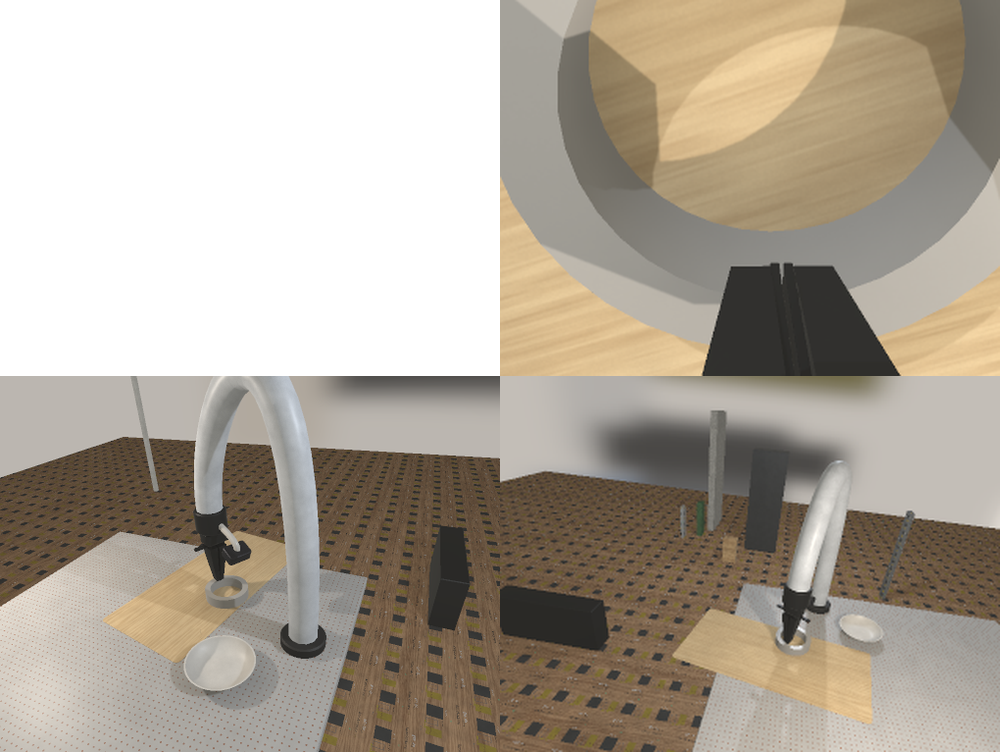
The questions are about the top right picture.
- How far is the roll of tape displaced sideways from the gripper fingers? Use cm. Round it.
- 2 cm right
